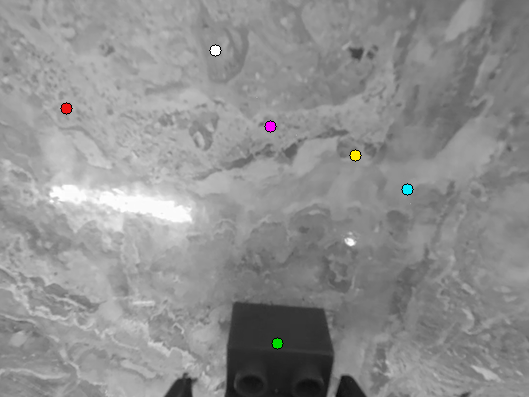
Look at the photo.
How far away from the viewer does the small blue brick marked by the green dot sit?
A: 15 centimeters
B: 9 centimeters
B
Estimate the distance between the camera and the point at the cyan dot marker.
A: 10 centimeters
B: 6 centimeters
A
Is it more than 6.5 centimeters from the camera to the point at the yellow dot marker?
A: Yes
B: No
A
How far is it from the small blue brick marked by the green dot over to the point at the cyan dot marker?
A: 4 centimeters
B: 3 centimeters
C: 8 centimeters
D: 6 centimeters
D
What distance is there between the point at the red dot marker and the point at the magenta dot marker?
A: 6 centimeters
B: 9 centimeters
A
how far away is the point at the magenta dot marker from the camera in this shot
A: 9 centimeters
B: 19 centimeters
A
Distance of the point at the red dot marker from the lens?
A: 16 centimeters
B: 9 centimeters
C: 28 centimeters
B
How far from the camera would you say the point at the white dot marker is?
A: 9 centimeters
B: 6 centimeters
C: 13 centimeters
A
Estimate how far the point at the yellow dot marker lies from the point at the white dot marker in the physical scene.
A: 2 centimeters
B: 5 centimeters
B
